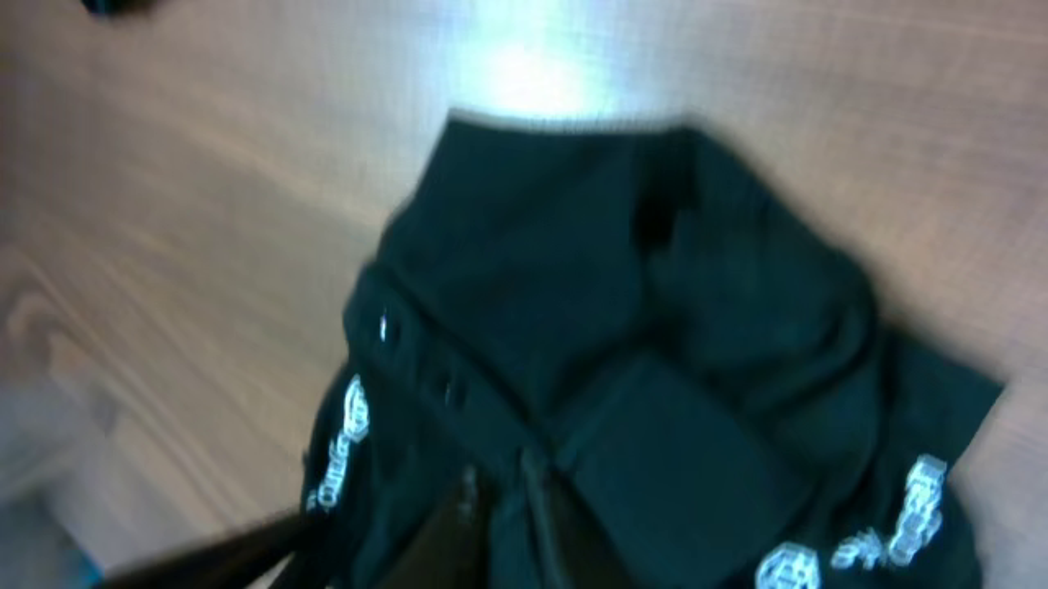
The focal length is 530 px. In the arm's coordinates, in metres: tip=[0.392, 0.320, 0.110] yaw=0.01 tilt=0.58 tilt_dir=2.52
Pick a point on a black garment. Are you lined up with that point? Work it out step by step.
Black garment: pixel (624, 346)
Where the gripper would land: (648, 374)
Gap right in the picture ≈ -0.009 m
Gap up in the picture ≈ 0.008 m
Picture right, in the arm's axes = (cos(yaw), sin(yaw)) = (cos(0.01), sin(0.01)) = (1.000, 0.010)
Picture up, in the arm's axes = (-sin(yaw), cos(yaw)) = (-0.010, 1.000)
Move = gap right × picture right + gap up × picture up = -0.009 × (1.000, 0.010) + 0.008 × (-0.010, 1.000) = (-0.009, 0.008) m
Target = tip + move = (0.392, 0.320) + (-0.009, 0.008) = (0.383, 0.328) m
Length of the move = √((-0.009)² + 0.008²) = 0.012 m
Lined up (within 0.02 m)? 0.012 < 0.02, so yes
